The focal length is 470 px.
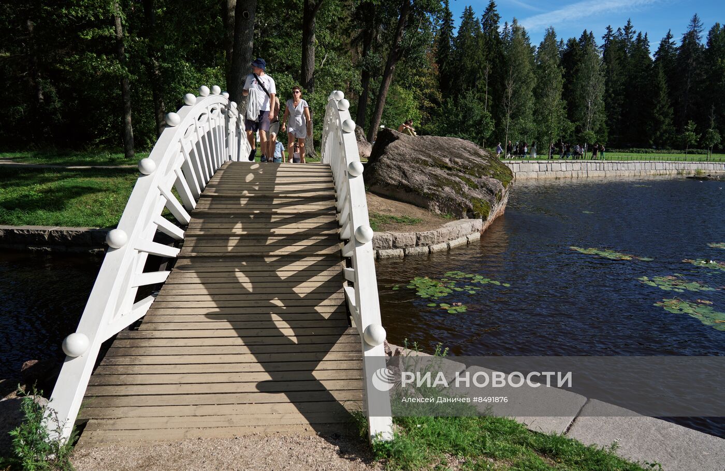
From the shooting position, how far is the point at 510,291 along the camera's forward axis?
8055 mm

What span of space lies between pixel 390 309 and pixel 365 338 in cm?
398

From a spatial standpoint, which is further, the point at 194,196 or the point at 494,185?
the point at 494,185

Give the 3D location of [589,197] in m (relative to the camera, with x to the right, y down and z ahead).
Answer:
(10.57, -1.75, 21.69)

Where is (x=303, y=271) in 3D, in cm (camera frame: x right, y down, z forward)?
(-63, 39, 499)

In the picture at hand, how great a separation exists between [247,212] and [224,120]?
345 cm

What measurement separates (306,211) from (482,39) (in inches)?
2340

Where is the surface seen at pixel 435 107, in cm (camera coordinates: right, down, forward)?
(705, -1228, 4481)

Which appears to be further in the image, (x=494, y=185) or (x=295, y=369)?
(x=494, y=185)

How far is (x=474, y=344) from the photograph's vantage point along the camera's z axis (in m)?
5.98

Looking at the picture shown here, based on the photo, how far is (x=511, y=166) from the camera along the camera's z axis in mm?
31078

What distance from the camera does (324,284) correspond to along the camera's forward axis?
190 inches

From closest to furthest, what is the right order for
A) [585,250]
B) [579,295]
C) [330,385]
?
[330,385], [579,295], [585,250]

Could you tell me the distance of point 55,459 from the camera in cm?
288

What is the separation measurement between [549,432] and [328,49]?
2418cm

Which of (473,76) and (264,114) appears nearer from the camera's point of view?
(264,114)

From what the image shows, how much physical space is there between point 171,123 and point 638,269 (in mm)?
9192

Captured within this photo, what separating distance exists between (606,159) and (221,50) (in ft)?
121

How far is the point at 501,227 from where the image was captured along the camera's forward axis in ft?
45.1

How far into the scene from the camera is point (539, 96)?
52.7 metres

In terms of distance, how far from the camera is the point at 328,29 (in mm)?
25656

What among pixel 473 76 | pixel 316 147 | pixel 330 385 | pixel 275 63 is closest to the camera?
pixel 330 385

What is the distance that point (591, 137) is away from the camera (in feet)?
140
